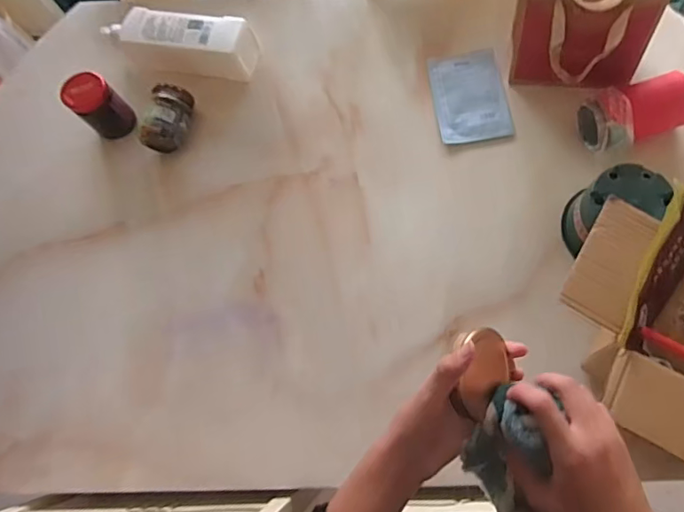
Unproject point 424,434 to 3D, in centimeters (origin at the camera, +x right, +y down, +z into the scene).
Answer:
(6.9, 14.6, 42.8)

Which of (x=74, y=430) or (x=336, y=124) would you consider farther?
(x=336, y=124)

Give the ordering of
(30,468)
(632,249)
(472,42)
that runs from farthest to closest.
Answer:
(472,42) > (30,468) > (632,249)

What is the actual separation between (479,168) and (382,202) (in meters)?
0.164

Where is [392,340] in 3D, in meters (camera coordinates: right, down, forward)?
(0.075, 0.120, 0.743)

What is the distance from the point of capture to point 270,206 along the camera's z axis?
2.748 feet

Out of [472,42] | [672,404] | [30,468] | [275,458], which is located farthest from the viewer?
[472,42]

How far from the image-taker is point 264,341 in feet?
2.507

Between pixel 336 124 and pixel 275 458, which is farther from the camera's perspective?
pixel 336 124

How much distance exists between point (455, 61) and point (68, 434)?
31.46 inches

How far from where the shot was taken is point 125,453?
29.83 inches

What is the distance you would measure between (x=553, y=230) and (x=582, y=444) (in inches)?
16.46

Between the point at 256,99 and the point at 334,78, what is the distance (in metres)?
0.137

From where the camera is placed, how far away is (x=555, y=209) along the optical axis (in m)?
0.736

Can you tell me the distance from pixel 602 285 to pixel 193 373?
0.556 metres

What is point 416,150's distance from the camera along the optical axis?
835 millimetres

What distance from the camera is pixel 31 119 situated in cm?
91.1

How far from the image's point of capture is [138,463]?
0.746 m

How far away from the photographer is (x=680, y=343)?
506 millimetres

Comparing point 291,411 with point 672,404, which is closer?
point 672,404

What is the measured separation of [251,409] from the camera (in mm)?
735

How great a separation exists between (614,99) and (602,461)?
535mm

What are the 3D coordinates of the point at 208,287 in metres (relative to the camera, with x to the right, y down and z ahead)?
(-0.192, 0.045, 0.815)
